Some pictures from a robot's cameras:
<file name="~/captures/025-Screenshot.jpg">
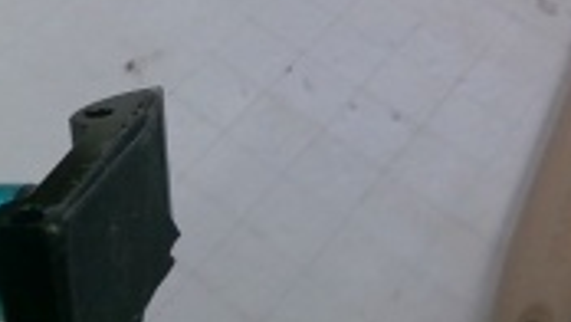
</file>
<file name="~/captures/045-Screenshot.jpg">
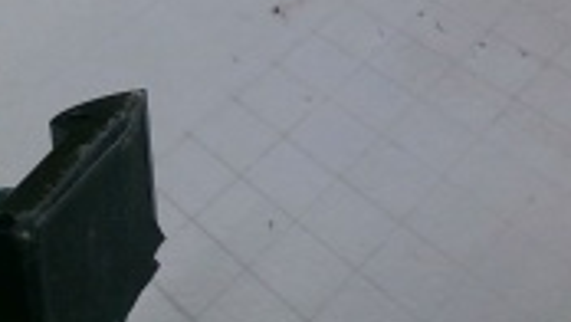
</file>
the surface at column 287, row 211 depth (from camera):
21.4cm.
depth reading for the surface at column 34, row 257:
7.2cm.
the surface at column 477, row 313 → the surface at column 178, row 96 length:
12.0cm.
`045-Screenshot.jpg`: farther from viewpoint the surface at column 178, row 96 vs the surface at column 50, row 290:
The surface at column 178, row 96.
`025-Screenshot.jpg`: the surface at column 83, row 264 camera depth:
7.9cm.
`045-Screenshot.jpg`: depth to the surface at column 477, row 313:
19.0cm.
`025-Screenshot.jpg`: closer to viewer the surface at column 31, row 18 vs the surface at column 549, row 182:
The surface at column 549, row 182.
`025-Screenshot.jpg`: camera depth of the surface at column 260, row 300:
20.1cm.
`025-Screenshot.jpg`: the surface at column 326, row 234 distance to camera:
21.0cm.
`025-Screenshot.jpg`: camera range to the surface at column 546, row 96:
23.0cm.
